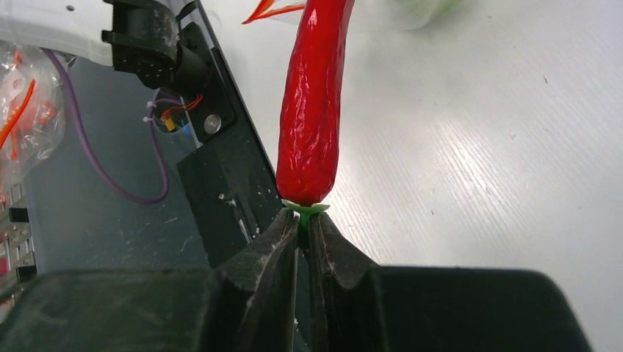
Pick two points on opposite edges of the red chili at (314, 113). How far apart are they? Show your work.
Actual size: about 2.4 cm
Edges: (281, 110), (340, 116)
Size in pixels = sqrt((340 - 281)^2 + (116 - 110)^2) = 59 px
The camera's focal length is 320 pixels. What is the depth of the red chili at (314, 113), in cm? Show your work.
Distance from the camera = focal length * actual size / size in pixels = 320 * 2.4 / 59 = 13.0 cm
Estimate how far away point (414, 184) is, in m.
0.34
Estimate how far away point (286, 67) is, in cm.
43.2
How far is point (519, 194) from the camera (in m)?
0.30
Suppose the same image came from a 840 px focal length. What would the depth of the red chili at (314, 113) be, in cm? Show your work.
Distance from the camera = focal length * actual size / size in pixels = 840 * 2.4 / 59 = 34.2 cm
